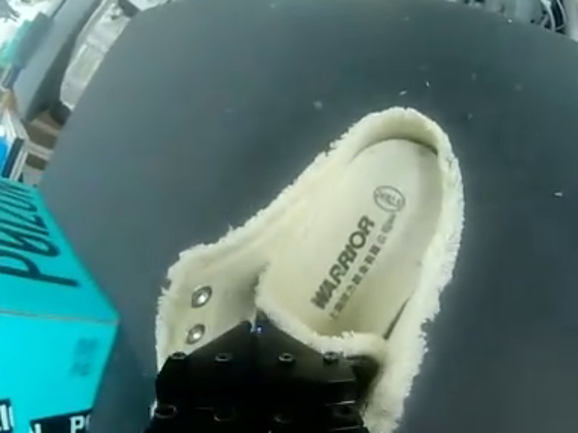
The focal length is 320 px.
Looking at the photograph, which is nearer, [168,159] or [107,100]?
[168,159]

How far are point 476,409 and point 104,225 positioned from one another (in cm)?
36.2

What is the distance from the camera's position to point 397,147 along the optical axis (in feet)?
0.481

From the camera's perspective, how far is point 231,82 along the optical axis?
0.880 feet

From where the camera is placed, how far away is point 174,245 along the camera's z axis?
24.7 centimetres

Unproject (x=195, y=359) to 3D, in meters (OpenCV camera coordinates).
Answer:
(-0.025, 0.041, 0.081)

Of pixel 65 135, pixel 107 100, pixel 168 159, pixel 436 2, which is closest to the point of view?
pixel 436 2

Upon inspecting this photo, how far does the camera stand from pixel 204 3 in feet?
1.126

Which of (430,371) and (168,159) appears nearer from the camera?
(430,371)

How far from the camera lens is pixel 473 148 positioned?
0.541 ft

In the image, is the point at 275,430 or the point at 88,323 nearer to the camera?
the point at 275,430

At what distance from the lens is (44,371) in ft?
0.643

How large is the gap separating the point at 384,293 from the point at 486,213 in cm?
8.2

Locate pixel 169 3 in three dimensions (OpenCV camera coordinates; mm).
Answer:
(-180, -340, 398)

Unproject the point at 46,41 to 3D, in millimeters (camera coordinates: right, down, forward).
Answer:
(-1144, -856, 1025)

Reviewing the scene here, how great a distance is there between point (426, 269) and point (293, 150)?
137 mm

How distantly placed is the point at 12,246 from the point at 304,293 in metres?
0.301

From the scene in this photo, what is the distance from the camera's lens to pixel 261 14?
11.02 inches

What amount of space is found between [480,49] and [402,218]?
151 mm

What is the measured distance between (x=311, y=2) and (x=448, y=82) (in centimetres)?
15.9

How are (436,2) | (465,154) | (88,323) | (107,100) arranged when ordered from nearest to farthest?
1. (465,154)
2. (436,2)
3. (88,323)
4. (107,100)

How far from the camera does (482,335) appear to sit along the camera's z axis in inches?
5.47

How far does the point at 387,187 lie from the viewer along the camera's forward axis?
0.472ft
